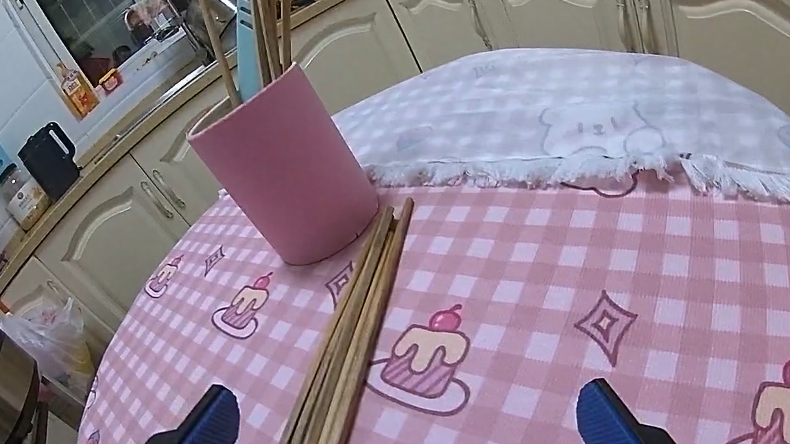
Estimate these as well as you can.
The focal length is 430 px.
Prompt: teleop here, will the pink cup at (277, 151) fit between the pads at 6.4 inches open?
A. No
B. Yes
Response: B. Yes

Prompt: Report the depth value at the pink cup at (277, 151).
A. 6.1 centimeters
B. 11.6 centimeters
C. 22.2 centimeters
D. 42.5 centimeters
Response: C. 22.2 centimeters

